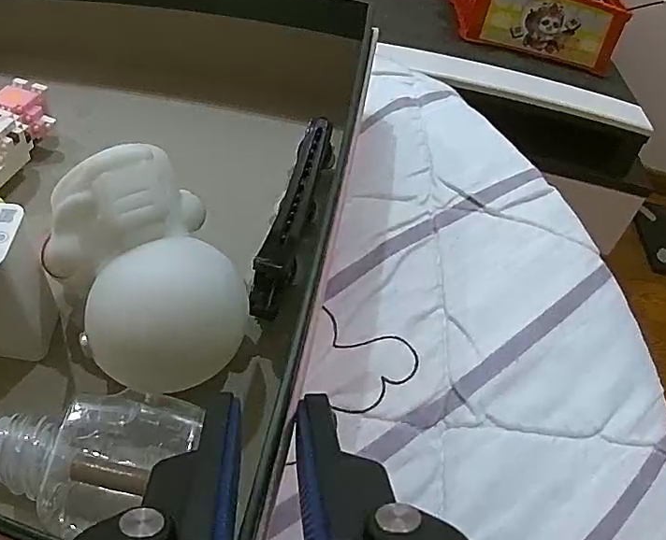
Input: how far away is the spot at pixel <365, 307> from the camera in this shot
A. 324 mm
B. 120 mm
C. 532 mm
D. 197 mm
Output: D
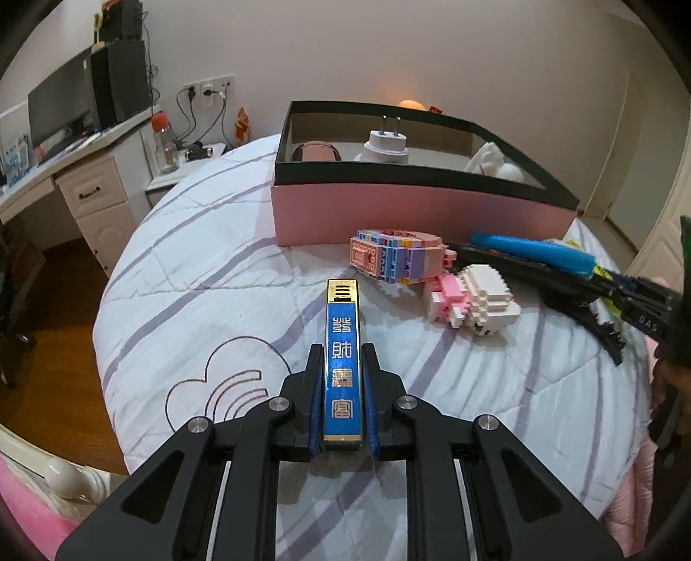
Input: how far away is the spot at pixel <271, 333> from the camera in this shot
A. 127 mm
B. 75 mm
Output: A
